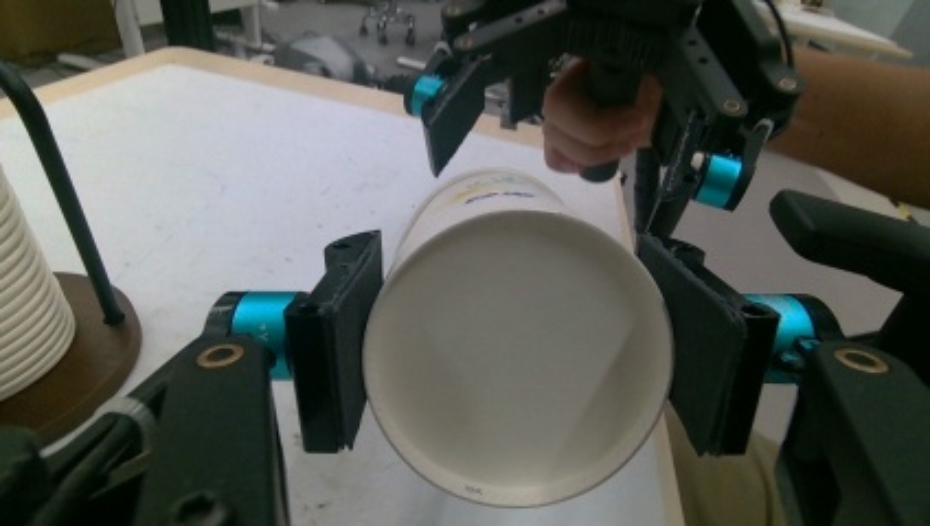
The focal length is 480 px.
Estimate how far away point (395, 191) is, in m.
0.388
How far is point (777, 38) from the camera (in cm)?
15.9
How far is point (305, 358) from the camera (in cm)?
7.4
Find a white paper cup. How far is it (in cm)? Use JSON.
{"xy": [518, 338], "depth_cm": 7.7}
